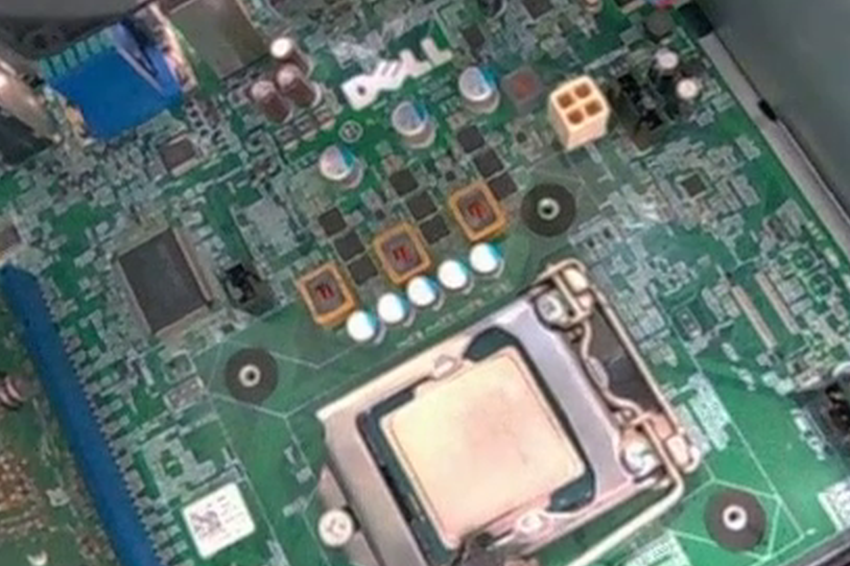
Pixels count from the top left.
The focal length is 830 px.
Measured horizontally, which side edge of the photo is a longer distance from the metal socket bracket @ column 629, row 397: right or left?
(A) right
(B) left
(B)
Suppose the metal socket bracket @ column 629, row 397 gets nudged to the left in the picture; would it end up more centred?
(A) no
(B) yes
(B)
